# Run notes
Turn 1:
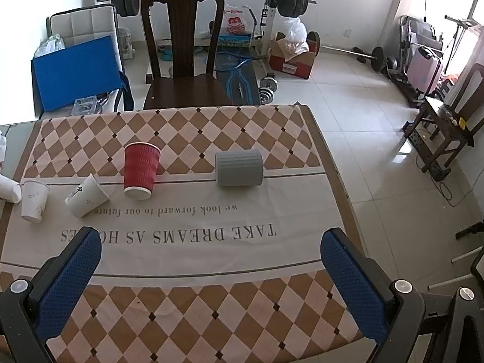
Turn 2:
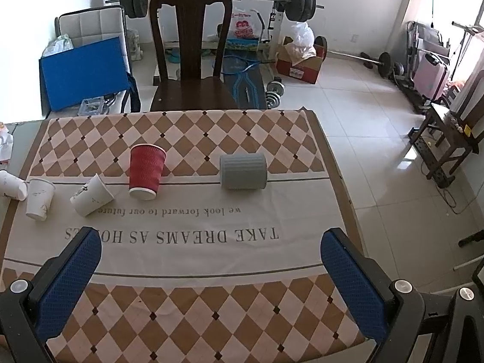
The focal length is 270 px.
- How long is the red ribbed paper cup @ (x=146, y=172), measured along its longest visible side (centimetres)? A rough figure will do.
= 13
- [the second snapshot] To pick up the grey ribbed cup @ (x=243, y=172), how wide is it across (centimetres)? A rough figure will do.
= 11
